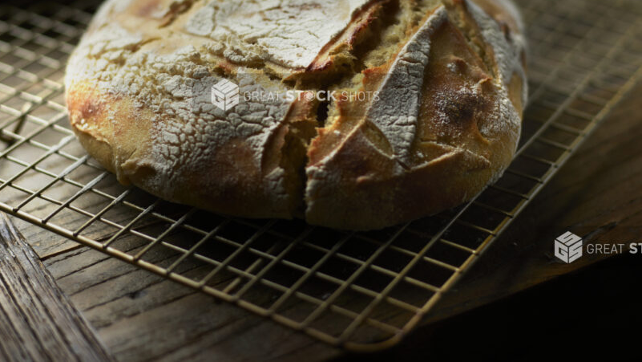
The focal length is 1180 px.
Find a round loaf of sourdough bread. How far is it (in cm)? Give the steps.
Location: (305, 79)
Edges: (65, 79), (524, 82)
Span in pixels = √((524 - 65)² + (82 - 79)²) = 459 px
True span ≈ 21.0 cm
Distance from the camera = focal length × true span / span in pixels = 1180 × 21.0 / 459 = 54.0 cm
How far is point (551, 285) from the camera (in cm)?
51.9
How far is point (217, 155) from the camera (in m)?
0.52
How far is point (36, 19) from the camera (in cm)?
68.4
